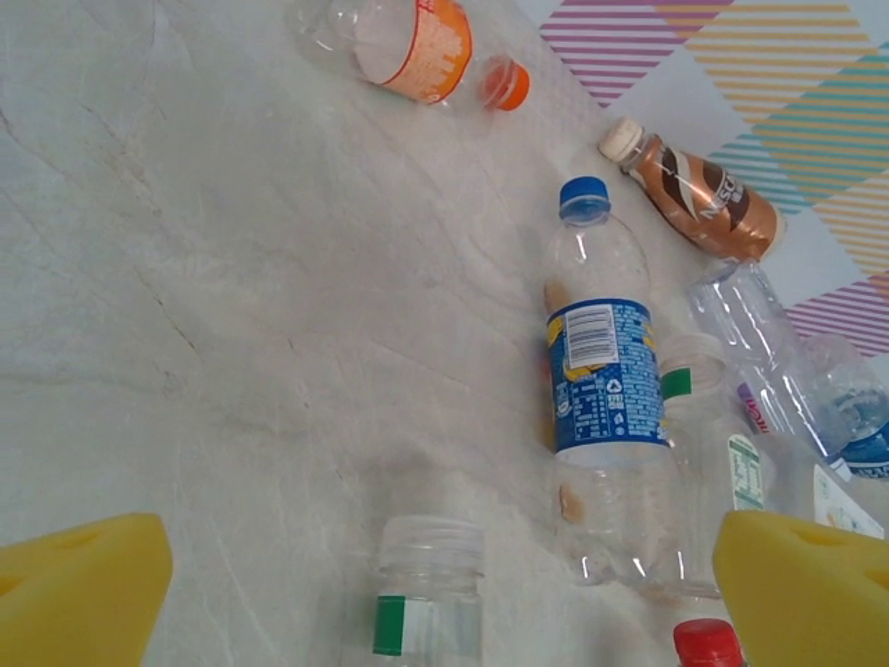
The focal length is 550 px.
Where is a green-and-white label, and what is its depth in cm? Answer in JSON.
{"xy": [411, 626], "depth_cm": 18.7}
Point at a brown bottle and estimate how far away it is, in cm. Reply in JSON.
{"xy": [702, 200], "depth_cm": 42.5}
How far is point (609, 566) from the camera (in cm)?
29.7
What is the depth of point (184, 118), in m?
0.25
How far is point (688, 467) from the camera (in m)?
0.31
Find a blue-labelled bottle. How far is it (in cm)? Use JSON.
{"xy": [588, 260], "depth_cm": 32.8}
